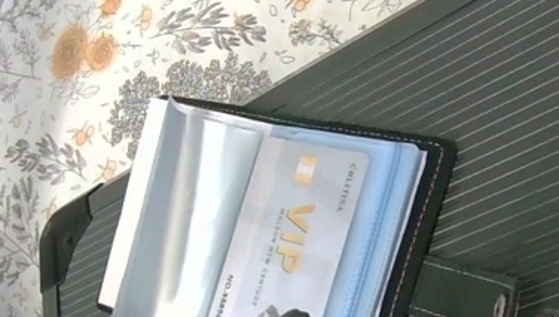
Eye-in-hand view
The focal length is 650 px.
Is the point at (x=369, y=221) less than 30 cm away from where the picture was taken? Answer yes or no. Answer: Yes
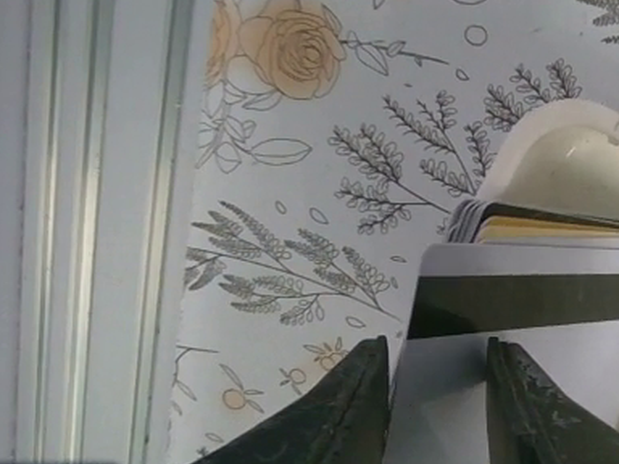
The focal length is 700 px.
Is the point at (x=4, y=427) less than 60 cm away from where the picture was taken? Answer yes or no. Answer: Yes
